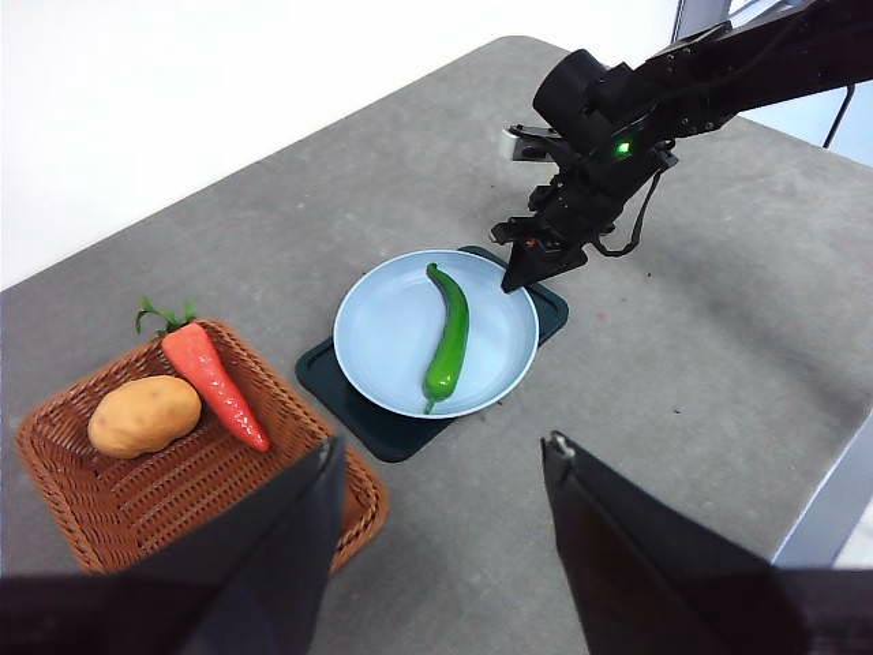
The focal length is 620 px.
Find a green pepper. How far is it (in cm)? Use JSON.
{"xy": [444, 371], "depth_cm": 60.3}
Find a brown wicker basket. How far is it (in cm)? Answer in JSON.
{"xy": [119, 511], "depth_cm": 52.3}
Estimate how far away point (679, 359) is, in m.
0.635
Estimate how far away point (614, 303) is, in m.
0.691
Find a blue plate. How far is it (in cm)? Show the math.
Location: (389, 321)
Opposite edges: (334, 334), (538, 334)
Size in the image = 538 − 334 = 204 px
True size ≈ 20.8 cm
Distance from the camera = focal length × true size ÷ size in the image = 620 × 20.8 ÷ 204 = 63.2 cm
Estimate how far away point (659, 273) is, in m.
0.721
